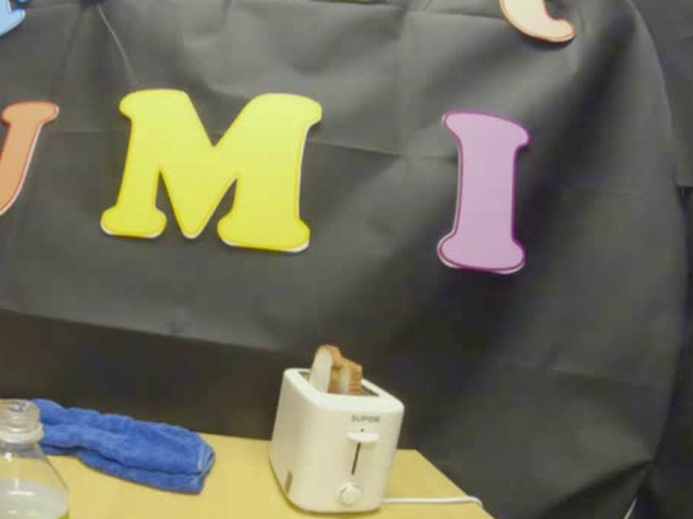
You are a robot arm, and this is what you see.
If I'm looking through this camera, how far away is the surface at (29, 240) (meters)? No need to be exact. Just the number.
0.73
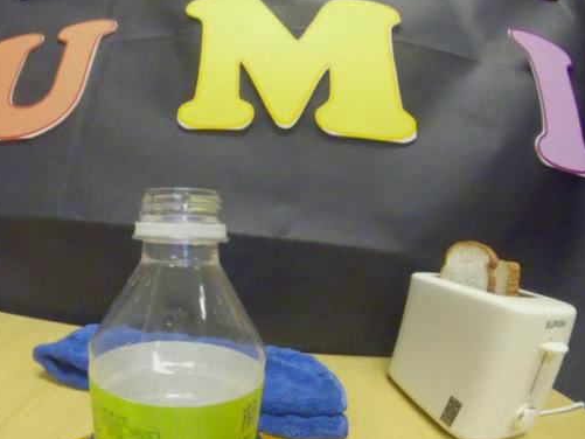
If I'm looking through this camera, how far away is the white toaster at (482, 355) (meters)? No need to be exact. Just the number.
0.30
